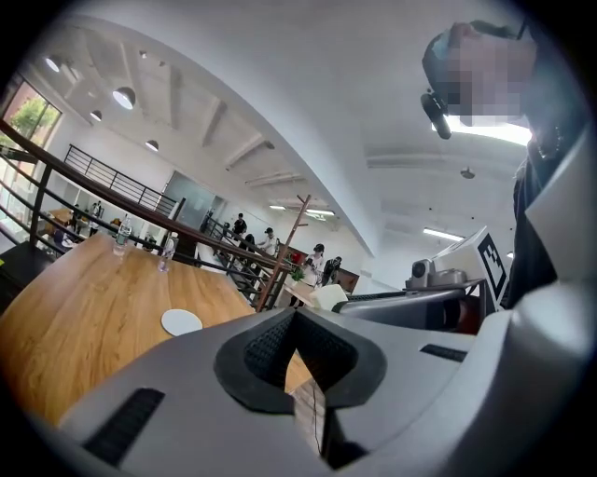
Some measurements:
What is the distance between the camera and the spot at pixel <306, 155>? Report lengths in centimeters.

141.4 centimeters.

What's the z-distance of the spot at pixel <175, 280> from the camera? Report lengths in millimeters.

603 millimeters.

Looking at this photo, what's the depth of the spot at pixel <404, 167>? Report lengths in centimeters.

188.5 centimeters.

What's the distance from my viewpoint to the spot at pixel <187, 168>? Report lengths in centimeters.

434.9 centimeters.

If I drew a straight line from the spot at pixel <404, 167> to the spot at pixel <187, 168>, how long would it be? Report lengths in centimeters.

671.7 centimeters.

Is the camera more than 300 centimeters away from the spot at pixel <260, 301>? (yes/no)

No.

